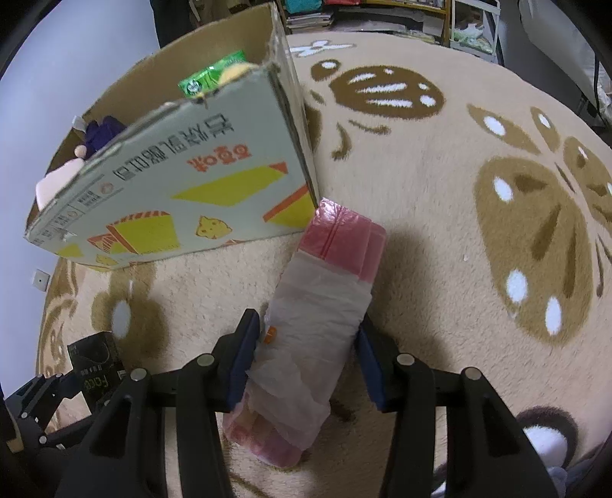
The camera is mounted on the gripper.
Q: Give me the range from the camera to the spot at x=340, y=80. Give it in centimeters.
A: 20.4
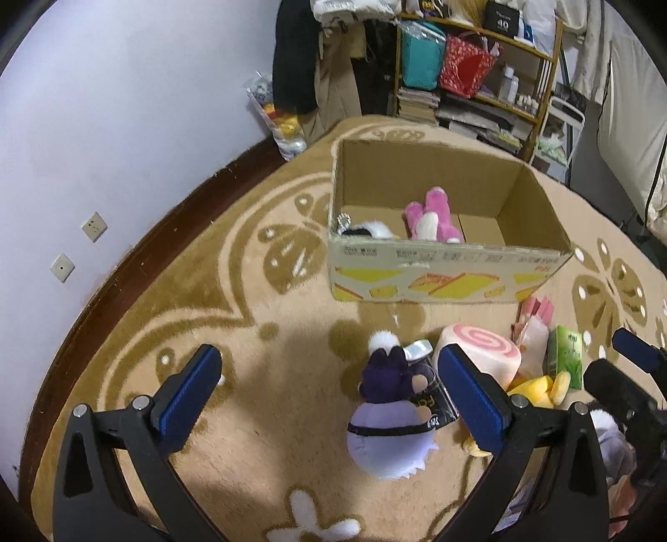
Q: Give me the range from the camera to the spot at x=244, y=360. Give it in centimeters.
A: 23.5
